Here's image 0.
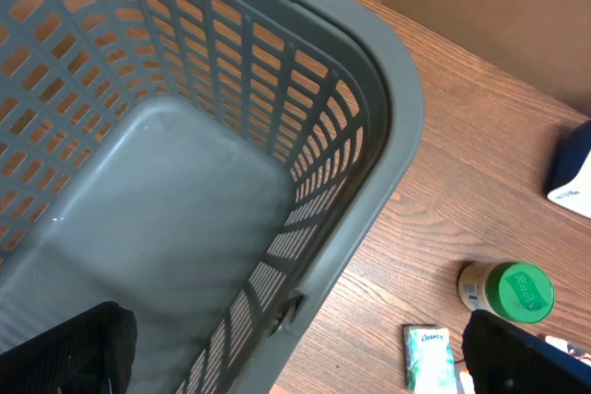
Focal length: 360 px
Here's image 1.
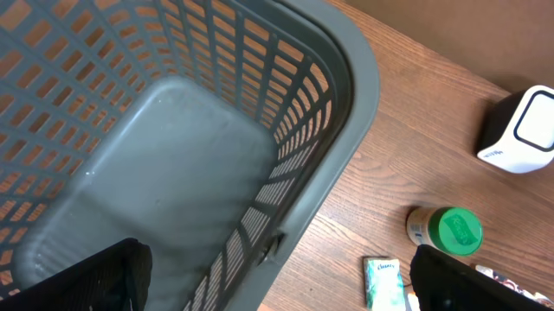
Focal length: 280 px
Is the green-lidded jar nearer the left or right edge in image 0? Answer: right
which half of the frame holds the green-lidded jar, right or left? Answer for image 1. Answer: right
